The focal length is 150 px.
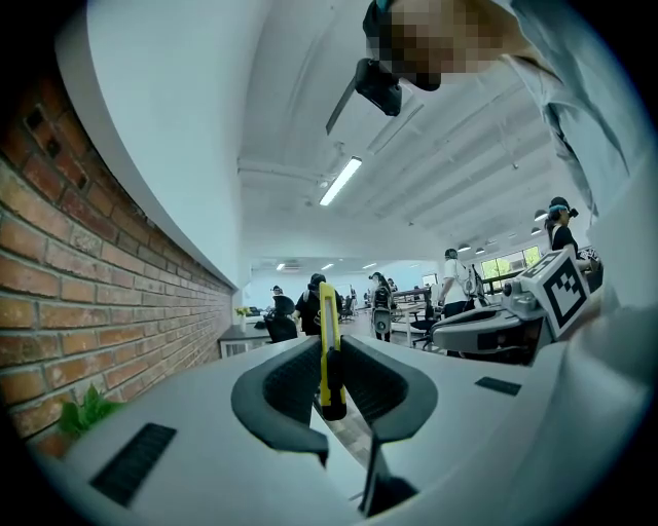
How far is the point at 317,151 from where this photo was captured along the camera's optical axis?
7.203 ft

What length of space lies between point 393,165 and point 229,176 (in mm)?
2991

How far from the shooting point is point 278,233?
11.901 ft

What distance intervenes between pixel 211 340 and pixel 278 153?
2.695 meters

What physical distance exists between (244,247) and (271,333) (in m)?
2.457

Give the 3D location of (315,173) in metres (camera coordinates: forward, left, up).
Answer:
(2.059, 0.204, 1.299)

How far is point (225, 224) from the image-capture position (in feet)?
4.800

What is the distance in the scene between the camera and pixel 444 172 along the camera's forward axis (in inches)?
115.69

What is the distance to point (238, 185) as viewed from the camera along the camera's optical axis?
1.989 m

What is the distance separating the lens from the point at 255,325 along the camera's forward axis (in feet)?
7.473

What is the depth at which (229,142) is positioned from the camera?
1040mm

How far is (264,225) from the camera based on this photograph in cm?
349.8

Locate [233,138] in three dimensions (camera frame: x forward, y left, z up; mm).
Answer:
(1143, 938, 1231)

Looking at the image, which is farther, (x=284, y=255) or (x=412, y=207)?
(x=412, y=207)

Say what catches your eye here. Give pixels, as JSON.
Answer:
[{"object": "knife", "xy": [327, 334]}]

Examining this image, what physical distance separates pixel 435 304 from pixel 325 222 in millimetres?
3365

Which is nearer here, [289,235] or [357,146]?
[357,146]

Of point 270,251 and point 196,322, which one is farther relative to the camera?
point 270,251
